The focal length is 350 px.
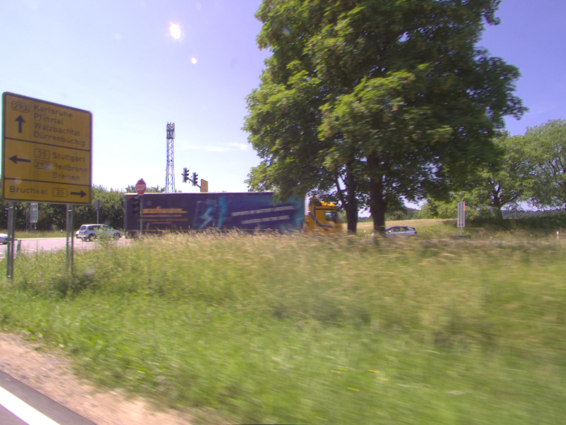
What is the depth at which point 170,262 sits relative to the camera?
7.99 metres

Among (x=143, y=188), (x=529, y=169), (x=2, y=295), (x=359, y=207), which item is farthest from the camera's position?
(x=529, y=169)

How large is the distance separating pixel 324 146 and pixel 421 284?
8220 mm

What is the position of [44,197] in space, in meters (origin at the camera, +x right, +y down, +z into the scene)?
(-5.97, -0.35, 8.41)

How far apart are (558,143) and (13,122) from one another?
2119 inches

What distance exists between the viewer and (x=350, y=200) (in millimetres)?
17644

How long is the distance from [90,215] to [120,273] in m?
67.7

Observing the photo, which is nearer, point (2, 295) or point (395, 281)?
point (395, 281)

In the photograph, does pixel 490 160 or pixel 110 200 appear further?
pixel 110 200

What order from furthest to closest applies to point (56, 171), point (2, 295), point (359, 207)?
point (359, 207) > point (56, 171) > point (2, 295)

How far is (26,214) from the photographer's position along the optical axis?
5723 centimetres

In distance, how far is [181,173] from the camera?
3141 centimetres

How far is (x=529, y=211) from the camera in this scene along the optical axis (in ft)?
149

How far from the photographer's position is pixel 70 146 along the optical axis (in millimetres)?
8978

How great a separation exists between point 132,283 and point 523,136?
60.2 metres

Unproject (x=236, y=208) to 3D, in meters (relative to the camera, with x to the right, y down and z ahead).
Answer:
(-3.52, -0.26, 25.80)

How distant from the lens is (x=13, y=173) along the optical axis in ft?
26.1

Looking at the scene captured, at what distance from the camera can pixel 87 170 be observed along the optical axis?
9200 millimetres

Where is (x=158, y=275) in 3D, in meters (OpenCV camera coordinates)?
(-2.55, 1.23, 6.94)

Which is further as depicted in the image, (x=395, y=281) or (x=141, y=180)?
(x=141, y=180)

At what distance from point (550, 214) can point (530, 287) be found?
51.1 meters

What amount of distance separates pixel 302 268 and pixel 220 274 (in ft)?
5.30

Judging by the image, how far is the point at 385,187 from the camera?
602 inches
